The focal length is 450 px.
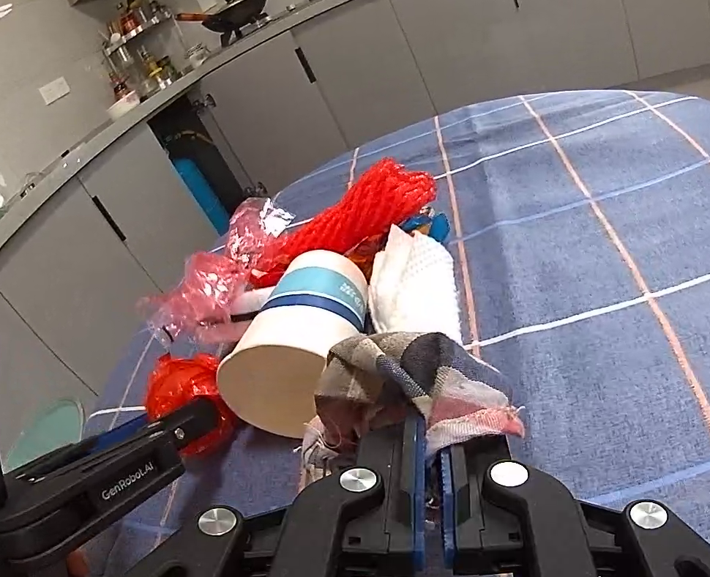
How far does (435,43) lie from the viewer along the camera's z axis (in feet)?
4.851

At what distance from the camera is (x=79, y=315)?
939mm

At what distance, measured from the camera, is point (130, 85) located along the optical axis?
1.905m

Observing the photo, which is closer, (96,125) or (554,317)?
(554,317)

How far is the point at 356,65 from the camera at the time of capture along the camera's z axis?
5.144ft

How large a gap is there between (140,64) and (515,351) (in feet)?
7.998

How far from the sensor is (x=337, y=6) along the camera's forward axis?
142.0cm

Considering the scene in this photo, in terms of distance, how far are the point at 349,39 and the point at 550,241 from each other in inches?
60.81

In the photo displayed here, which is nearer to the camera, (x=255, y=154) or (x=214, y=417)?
(x=214, y=417)

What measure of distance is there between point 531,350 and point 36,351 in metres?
0.989

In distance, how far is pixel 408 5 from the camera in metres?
1.394

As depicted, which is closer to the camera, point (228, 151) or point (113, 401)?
point (113, 401)

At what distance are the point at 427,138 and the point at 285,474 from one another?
0.336m

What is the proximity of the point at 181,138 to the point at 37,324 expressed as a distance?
119.4 cm

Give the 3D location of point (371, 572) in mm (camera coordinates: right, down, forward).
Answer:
(1, 50, 69)

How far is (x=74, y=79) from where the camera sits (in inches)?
64.27

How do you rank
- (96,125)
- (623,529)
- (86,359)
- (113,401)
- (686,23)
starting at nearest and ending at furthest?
(623,529) < (113,401) < (86,359) < (686,23) < (96,125)

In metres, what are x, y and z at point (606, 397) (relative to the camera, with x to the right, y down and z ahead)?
(0.101, 0.045, 0.160)

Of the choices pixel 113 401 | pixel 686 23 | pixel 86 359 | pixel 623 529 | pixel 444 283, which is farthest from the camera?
pixel 686 23

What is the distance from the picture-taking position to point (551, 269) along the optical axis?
23.1cm

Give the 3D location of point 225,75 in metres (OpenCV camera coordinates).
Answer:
(-0.543, -0.836, 1.617)

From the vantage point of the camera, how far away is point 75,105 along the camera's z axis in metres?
1.641

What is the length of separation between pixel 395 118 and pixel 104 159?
3.603 feet
